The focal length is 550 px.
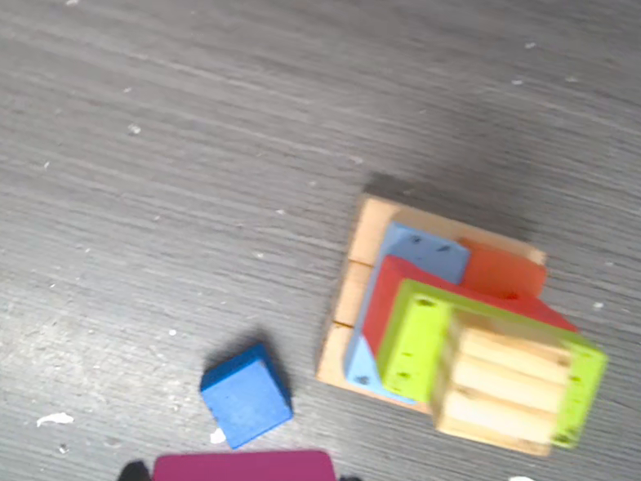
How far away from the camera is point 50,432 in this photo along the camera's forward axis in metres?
0.243

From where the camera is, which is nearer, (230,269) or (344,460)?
(230,269)

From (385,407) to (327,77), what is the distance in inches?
5.36

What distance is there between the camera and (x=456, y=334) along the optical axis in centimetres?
15.7

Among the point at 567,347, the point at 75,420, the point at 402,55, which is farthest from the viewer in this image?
the point at 75,420

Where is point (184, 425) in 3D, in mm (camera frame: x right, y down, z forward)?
(-62, 75, 246)

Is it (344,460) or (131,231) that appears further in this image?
(344,460)

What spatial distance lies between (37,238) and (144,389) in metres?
0.077

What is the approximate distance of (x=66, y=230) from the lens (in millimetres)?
223

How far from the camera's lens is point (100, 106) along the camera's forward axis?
21.3cm

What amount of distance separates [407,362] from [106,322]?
0.442 feet

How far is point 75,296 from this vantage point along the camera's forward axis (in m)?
0.230

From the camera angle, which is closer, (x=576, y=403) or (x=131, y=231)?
(x=576, y=403)

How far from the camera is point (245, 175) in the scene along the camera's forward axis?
0.224 meters

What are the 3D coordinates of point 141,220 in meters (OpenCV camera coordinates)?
(-0.076, -0.008, 0.225)

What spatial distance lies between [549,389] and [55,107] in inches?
7.81

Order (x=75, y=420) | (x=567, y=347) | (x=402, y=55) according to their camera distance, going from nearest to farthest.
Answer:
(x=567, y=347) → (x=402, y=55) → (x=75, y=420)

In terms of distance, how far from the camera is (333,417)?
9.87 inches

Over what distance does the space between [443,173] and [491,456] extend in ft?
0.396

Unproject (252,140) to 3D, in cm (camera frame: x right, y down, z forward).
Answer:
(-2.9, -3.9, 22.1)

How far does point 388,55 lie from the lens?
21.7 centimetres

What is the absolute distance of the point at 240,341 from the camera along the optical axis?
23.9 cm

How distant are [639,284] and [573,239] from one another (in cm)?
3.4
